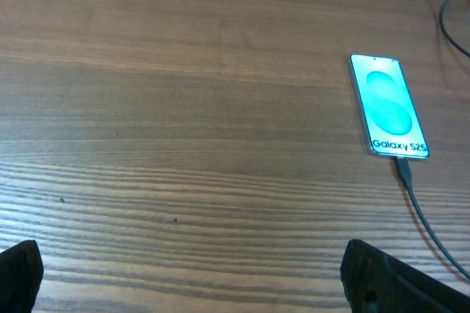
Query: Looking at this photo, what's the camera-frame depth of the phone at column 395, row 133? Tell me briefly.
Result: It's 35.6 cm away.
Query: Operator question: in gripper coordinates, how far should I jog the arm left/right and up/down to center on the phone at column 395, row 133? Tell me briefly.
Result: You'd move 23.4 cm right and 7.0 cm down.
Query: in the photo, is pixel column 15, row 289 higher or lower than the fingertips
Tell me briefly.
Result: Pixel column 15, row 289 is lower in the photo.
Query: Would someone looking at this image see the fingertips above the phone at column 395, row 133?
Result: No.
